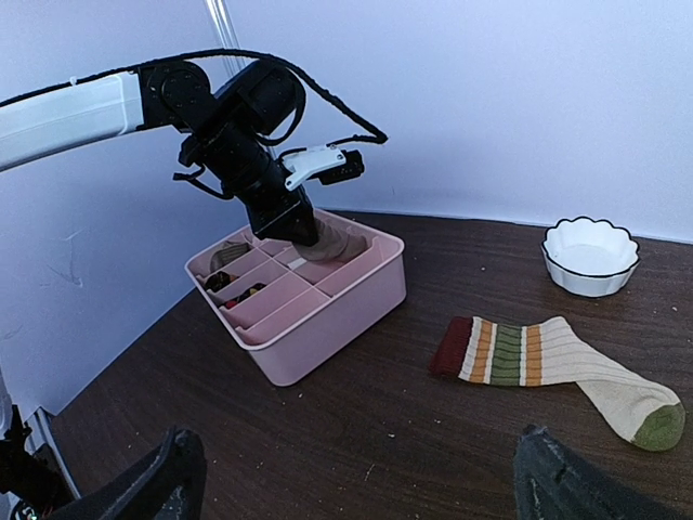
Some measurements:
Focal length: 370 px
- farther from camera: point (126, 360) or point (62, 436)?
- point (126, 360)
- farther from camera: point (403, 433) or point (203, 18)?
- point (203, 18)
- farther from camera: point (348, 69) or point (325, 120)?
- point (325, 120)
